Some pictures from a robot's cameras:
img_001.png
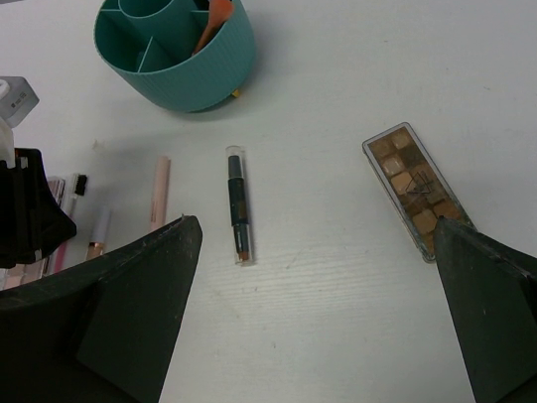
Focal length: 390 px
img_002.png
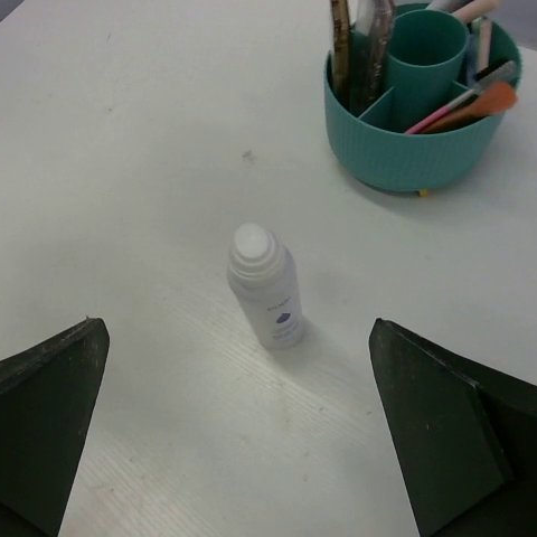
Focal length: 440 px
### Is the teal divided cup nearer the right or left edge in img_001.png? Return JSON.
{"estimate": "left"}

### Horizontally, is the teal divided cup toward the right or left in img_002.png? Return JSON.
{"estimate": "right"}

